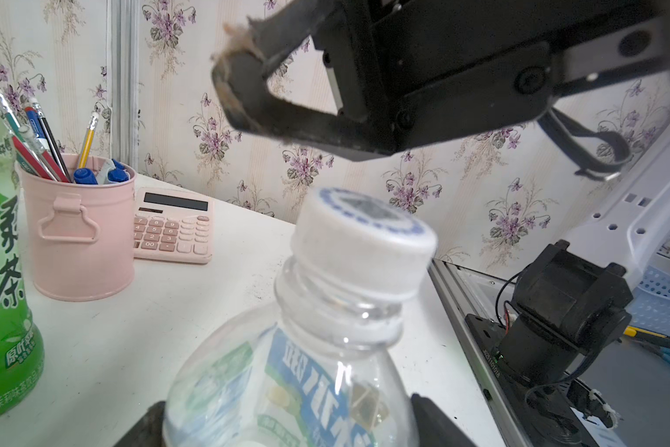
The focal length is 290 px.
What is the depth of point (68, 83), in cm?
54.4
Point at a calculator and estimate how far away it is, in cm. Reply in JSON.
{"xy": [175, 215], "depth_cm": 46.3}
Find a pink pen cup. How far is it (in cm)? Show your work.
Position in the image: (78, 216)
Endpoints: (75, 184), (75, 300)
Span in pixels = 300 - 184 = 116 px
Real span: about 11.2 cm
Distance from the camera = focal length * real span / span in pixels = 290 * 11.2 / 116 = 28.0 cm
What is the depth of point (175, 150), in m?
0.695
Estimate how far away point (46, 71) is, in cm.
50.4
